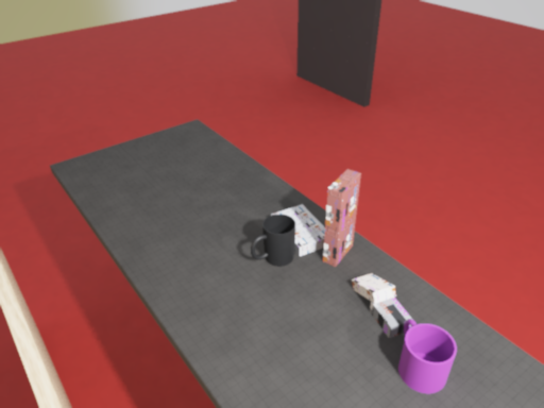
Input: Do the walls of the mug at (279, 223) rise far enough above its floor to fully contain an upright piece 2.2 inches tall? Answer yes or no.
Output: yes
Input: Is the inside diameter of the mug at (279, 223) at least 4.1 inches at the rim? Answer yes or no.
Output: no
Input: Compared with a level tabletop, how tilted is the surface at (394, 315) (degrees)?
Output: 0
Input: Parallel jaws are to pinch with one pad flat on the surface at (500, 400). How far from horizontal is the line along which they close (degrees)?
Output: 90
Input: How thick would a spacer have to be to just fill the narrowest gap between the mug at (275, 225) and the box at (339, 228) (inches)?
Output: 2.6
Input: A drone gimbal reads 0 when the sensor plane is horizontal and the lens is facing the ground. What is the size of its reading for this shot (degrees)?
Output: 54
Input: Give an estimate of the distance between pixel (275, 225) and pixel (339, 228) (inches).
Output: 6.4
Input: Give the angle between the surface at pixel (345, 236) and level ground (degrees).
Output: 90
